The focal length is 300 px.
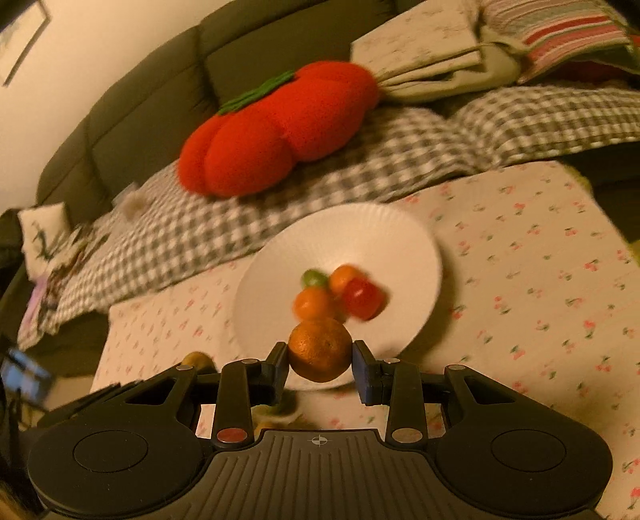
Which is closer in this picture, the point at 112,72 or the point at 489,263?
the point at 489,263

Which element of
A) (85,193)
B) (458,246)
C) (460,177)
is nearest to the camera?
(458,246)

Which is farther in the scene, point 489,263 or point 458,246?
point 458,246

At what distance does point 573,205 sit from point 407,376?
1.034 ft

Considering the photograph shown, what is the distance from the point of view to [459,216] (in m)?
0.310

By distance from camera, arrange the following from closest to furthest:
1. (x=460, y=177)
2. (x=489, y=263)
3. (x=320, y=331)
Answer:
1. (x=320, y=331)
2. (x=489, y=263)
3. (x=460, y=177)

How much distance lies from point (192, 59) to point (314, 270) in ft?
2.864

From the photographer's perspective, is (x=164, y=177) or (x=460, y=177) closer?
(x=460, y=177)

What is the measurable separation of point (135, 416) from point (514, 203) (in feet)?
1.213

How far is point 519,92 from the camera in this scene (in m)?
0.339

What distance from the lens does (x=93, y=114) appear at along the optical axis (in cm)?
80.4

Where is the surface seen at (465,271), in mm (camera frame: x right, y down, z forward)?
(142, -5, 269)

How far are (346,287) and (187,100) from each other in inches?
33.51

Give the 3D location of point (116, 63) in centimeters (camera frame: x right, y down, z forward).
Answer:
(-82.5, -86.1, 75.2)

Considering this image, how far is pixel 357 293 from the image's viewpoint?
0.258 meters

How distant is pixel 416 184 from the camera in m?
0.343

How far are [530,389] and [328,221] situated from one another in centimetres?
27.3

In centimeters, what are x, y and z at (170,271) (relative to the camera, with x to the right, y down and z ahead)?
(-24.9, -1.0, 45.2)

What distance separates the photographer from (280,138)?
34.7 centimetres

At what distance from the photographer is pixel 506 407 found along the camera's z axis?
0.060m

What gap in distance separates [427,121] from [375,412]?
1.354 feet

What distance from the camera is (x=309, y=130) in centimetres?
34.4

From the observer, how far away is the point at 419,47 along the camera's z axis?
1.302 feet
